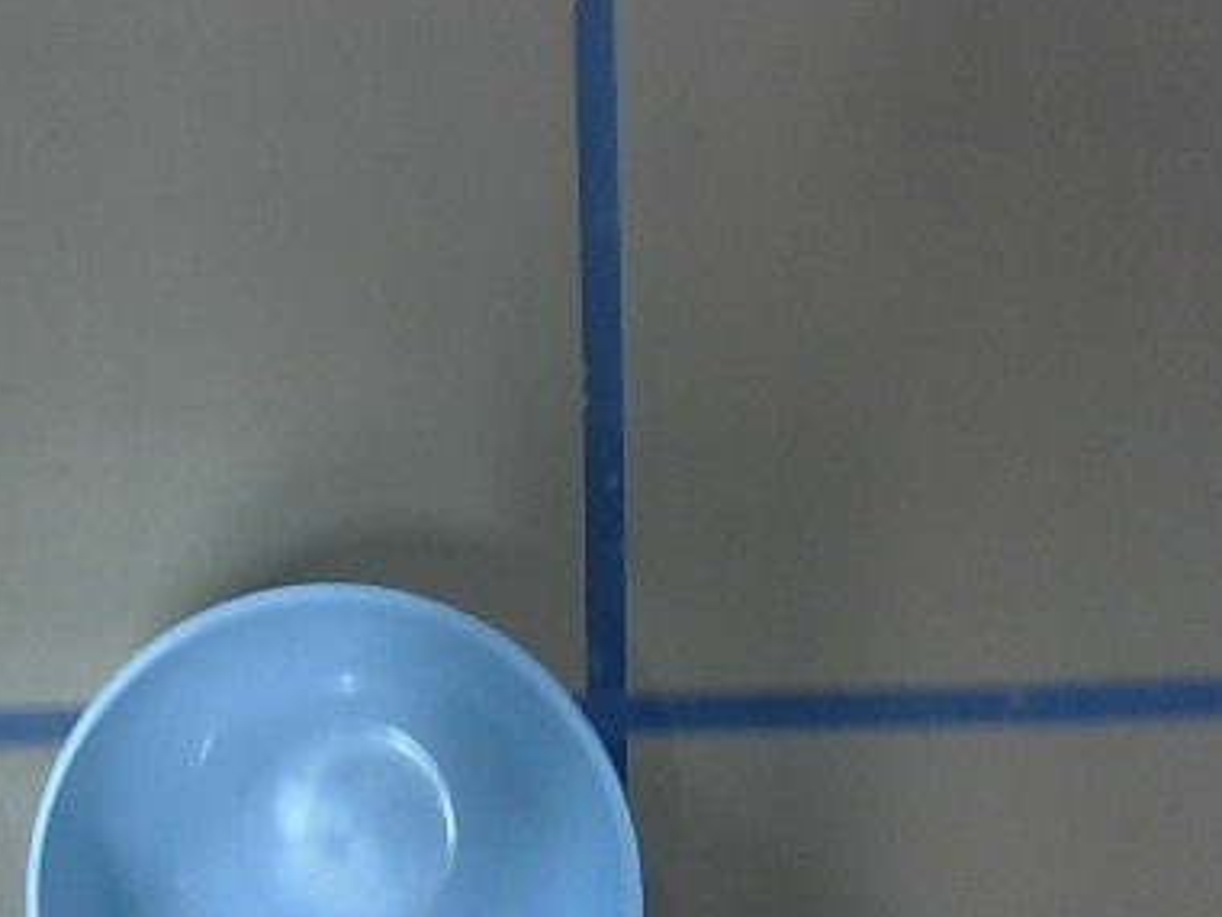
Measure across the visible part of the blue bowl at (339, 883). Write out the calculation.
Real size: about 12.1 cm
Edge pixels: (30, 892), (638, 892)
Size in pixels = 638 - 30 = 608 px
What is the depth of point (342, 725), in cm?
33.1
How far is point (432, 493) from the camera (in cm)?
33.2
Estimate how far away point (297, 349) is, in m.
0.330
